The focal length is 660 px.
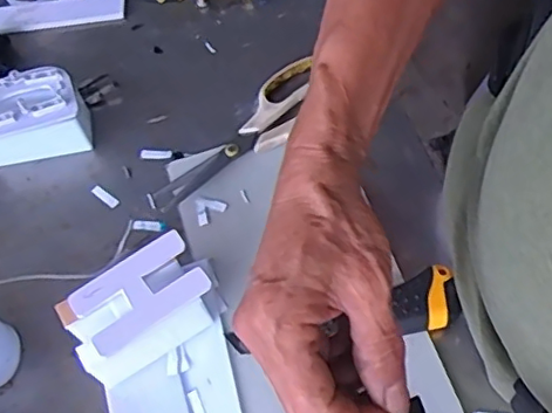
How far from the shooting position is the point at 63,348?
475 millimetres

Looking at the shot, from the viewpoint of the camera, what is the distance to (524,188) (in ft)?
0.931

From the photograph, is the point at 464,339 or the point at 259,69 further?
the point at 259,69

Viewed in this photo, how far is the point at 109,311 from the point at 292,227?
7.36 inches

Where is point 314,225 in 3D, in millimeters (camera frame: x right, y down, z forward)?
(18, 9, 303)

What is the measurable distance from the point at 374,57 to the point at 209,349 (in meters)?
0.234

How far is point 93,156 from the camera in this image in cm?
55.3

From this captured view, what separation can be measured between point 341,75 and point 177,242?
0.183 meters

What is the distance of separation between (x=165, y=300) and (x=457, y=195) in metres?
0.198

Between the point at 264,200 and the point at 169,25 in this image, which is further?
the point at 169,25

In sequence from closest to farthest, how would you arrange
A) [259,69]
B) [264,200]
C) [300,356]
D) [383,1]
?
[300,356]
[383,1]
[264,200]
[259,69]

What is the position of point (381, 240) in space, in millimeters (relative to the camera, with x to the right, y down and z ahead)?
(50, 16, 310)

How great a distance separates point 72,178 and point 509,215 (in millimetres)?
372

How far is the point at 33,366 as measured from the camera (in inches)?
18.67

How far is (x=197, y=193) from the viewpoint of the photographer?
51.6 cm

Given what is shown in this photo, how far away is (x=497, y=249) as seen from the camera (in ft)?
0.991

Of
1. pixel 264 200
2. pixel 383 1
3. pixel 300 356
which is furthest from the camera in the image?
pixel 264 200

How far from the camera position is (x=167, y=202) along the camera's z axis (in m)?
0.514

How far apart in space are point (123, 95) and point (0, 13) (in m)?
0.156

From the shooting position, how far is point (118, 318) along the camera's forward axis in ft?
1.426

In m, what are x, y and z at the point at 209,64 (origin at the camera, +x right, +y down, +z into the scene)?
(-0.059, -0.126, 0.595)

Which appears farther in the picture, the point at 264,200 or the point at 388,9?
the point at 264,200

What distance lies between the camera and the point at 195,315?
46.9 cm
